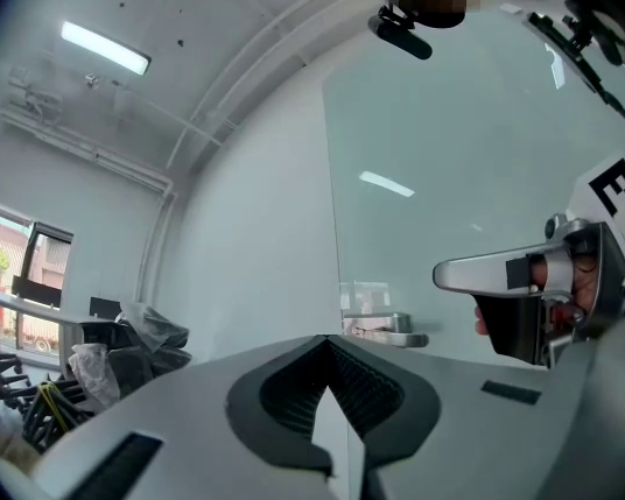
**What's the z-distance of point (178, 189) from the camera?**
Approx. 2576mm

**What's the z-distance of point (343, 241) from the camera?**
Approx. 518mm

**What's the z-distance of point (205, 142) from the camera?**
Approx. 2318mm

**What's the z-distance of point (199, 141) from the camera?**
Approx. 2286mm

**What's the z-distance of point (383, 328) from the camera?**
Approx. 332mm

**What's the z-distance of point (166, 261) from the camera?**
Approx. 2289mm

